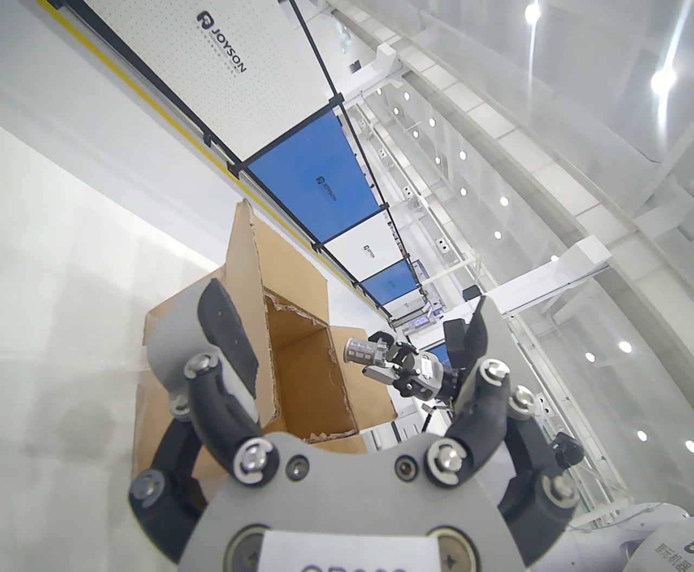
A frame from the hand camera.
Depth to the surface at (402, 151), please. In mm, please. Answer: 10039 millimetres
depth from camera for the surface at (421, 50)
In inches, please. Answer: 358.9 inches
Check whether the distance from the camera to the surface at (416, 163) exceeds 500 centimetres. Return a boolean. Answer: true
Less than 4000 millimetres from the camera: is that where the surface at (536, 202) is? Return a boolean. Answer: false
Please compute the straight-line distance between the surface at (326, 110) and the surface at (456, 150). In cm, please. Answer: 871.0 centimetres
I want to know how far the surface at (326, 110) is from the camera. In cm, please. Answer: 213.5 centimetres
